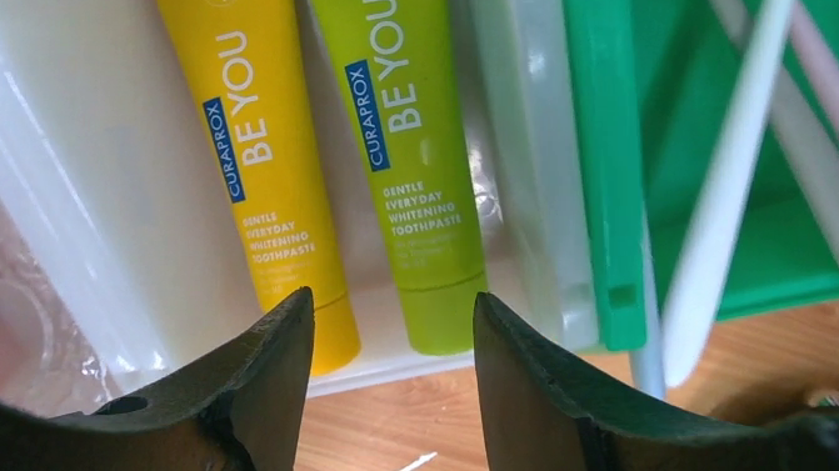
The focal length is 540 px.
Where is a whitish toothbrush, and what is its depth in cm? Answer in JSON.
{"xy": [698, 280], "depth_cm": 16.2}
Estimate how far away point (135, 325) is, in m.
0.139
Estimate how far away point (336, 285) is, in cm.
17.5
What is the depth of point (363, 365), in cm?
18.7
